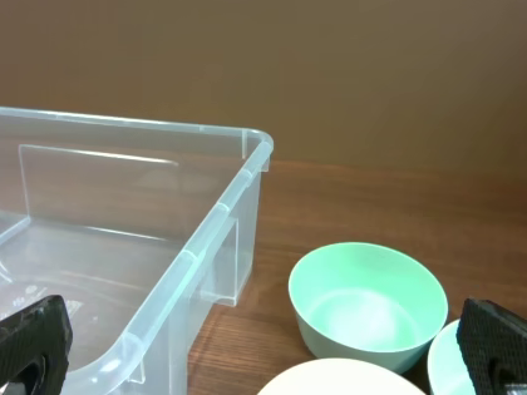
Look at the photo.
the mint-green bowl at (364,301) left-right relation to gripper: right
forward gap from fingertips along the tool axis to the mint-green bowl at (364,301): 21 cm
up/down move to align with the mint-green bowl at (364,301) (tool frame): down: 18 cm
